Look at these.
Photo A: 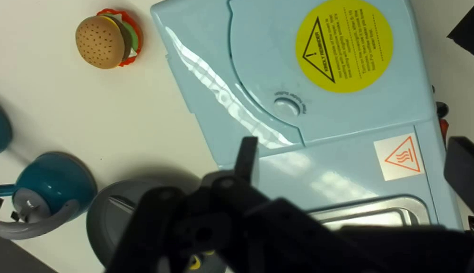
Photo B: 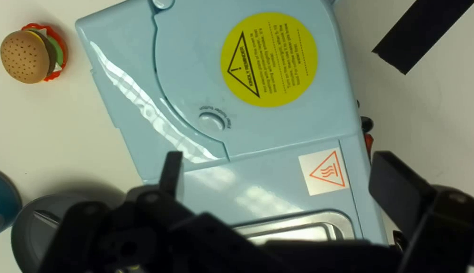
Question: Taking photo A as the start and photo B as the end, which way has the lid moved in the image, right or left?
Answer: left

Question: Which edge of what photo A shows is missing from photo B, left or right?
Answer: left

